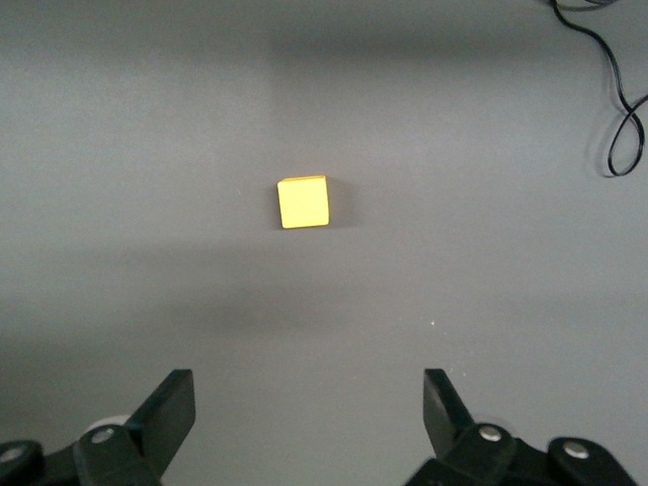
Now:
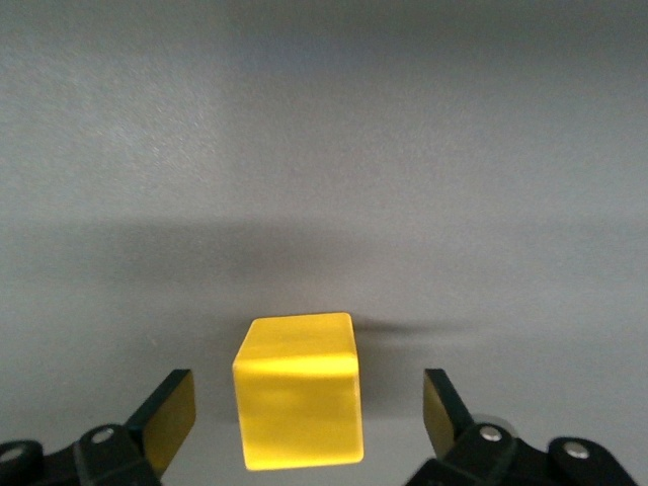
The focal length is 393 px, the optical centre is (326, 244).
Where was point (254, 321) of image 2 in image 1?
[281, 180]
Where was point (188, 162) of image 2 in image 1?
[253, 110]
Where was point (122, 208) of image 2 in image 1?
[225, 131]
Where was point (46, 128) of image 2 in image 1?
[194, 97]
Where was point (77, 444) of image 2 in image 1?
on the gripper
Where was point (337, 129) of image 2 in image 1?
[315, 95]
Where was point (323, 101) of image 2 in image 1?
[309, 83]
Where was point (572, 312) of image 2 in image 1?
[423, 176]
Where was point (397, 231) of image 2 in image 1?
[342, 139]
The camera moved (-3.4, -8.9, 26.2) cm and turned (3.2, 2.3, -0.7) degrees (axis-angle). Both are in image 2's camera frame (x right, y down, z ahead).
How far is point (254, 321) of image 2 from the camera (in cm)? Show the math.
Same point in image 1: (281, 180)
Lens distortion: small
With the camera's turn undone = (281, 180) rotated by (-3.2, -2.3, 0.7) degrees = (266, 201)
Disparity in y = 201 - 321 = -120 px
Pixels from centre = 201 - 244 = -43 px
Depth = (focal length * move down - pixels from centre * move ahead) / disparity = (393 * (-8.9) - (-43) * 26.2) / (-120) = (-3497.7 - (-1126.6)) / (-120) = -2371.1 / (-120) = 19.8 cm
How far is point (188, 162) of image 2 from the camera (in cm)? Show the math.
Same point in image 1: (253, 110)
Lens distortion: small
With the camera's turn undone = (253, 110) rotated by (-3.2, -2.3, 0.7) degrees = (239, 132)
Disparity in x = 239 - 188 = 51 px
Pixels from centre = 239 - 326 = -87 px
Depth = (focal length * move right - pixels from centre * move ahead) / disparity = (393 * (-3.4) - (-87) * 26.2) / 51 = (-1336.2 - (-2279.4)) / 51 = 943.2 / 51 = 18.5 cm
